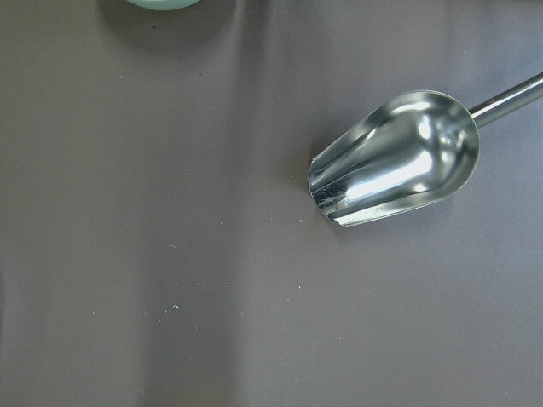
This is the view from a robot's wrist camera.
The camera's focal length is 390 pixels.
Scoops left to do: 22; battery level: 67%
Calculate the distance from the point at 54,394 to the scoop seen at 394,158. [cm]

38.8

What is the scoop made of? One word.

Metal

Is the point at 124,60 nearer than 50cm to the camera or not? Yes or no?

Yes

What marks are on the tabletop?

The tabletop has a few small, pale specks scattered on it.

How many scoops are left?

There are 22 scoops left to do.

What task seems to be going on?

It may be a scooping or pick-up task, but the scoop is just lying on the table and no action is visible.

